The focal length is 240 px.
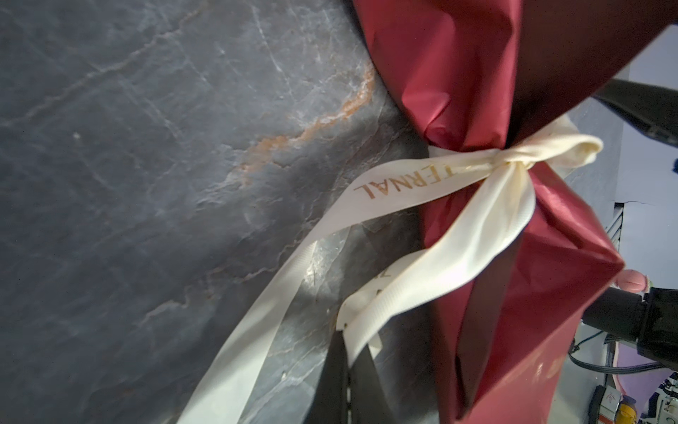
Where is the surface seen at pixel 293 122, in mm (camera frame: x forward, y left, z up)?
(103, 21, 35)

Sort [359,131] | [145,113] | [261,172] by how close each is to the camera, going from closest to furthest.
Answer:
[145,113] → [261,172] → [359,131]

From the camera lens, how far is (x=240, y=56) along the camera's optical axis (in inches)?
3.51

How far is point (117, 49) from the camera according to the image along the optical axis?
7.2 centimetres

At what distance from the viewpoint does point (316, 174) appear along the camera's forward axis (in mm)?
112

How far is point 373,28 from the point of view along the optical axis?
112mm

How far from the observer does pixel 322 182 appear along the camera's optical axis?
11.4cm

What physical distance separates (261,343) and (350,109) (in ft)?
0.358

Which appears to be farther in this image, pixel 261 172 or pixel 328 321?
pixel 328 321

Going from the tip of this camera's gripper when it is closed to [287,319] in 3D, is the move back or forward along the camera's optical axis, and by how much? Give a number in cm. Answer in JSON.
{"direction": "forward", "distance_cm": 1.8}

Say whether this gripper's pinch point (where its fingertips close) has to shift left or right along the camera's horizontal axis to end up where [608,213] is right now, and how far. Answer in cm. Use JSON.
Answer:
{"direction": "right", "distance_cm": 51.1}

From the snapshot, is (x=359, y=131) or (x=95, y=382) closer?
(x=95, y=382)

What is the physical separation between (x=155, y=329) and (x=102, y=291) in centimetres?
2.0

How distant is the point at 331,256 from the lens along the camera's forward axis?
12.1cm

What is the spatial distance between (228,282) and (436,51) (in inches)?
5.08

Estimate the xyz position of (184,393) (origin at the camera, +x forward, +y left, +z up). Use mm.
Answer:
(92, 61, -66)

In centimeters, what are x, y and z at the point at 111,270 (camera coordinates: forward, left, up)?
(7.7, 7.5, -1.9)

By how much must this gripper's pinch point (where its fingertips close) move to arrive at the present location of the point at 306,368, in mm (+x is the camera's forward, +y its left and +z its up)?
(27, 18, -25)

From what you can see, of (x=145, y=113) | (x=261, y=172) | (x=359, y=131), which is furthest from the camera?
(x=359, y=131)

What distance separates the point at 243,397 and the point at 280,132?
0.108 m

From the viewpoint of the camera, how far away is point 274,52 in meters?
0.096

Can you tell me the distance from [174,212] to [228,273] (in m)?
0.029

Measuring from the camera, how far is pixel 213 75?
3.36 inches

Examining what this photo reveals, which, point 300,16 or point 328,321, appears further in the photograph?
point 328,321

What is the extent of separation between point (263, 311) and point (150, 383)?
0.139 feet

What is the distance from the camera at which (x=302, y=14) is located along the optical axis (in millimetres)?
99

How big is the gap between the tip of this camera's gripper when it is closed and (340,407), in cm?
3.4
